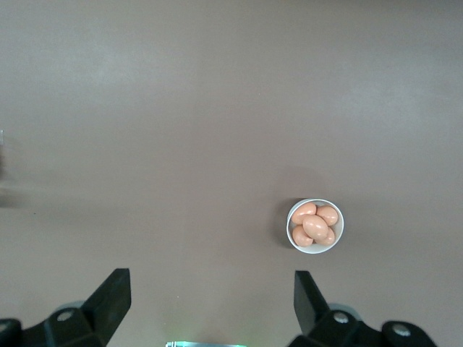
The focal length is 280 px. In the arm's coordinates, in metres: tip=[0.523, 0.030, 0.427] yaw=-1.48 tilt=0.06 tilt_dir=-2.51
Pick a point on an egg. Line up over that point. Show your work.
Egg: pixel (309, 207)
Going straight down, the gripper lands at: (219, 168)
Error right in the image ≈ 0.183 m
Error up in the image ≈ -0.081 m
Image right, in the arm's axes = (cos(yaw), sin(yaw)) = (cos(-1.48), sin(-1.48)) = (0.091, -0.996)
Image up, in the arm's axes = (-sin(yaw), cos(yaw)) = (0.996, 0.091)
Move = error right × image right + error up × image up = 0.183 × (0.091, -0.996) + (-0.081) × (0.996, 0.091) = (-0.064, -0.190) m
Target = tip + move = (0.523, 0.030) + (-0.064, -0.190) = (0.459, -0.160) m
Length of the move = √((-0.064)² + (-0.190)²) = 0.200 m
Lined up before the move (within 0.02 m)? 0.200 ≥ 0.02, so no
